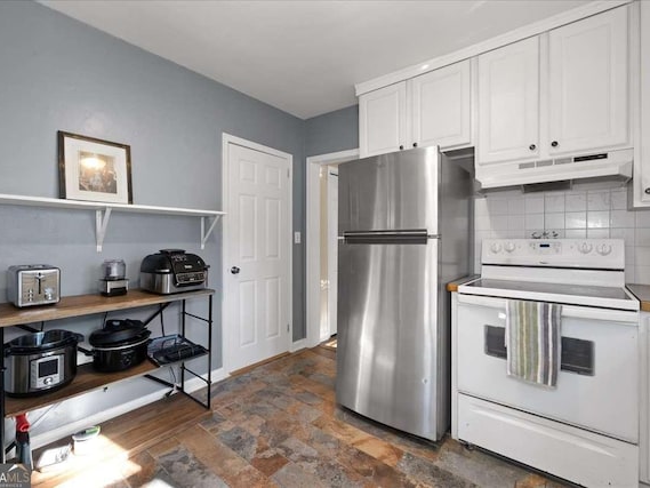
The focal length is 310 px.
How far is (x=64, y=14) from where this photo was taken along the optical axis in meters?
1.85

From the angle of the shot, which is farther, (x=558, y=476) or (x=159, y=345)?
(x=159, y=345)

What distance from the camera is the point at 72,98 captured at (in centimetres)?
189

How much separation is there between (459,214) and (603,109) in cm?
91

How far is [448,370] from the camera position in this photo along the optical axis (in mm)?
1934

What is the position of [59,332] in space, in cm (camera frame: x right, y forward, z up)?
(-146, 172, -48)

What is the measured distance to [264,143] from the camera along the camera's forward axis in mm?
3077

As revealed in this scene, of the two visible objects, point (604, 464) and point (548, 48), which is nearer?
point (604, 464)

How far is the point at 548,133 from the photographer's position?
6.18 feet

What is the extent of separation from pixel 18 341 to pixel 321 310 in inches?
107

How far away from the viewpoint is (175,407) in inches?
86.9

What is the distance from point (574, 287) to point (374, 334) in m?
1.19

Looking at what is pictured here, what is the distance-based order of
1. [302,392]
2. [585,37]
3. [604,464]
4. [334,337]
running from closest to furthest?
[604,464]
[585,37]
[302,392]
[334,337]

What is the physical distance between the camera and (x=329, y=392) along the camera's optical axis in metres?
2.50

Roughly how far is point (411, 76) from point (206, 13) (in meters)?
1.46

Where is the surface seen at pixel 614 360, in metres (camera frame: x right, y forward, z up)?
(1.32, 1.45, -0.53)

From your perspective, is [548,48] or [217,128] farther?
[217,128]

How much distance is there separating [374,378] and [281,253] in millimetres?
1658

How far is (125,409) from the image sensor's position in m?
2.13

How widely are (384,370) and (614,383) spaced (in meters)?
1.10

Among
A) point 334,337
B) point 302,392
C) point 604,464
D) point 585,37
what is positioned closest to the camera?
point 604,464

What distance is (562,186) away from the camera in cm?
201

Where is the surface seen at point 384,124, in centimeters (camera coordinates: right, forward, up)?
(47, 251, 96)
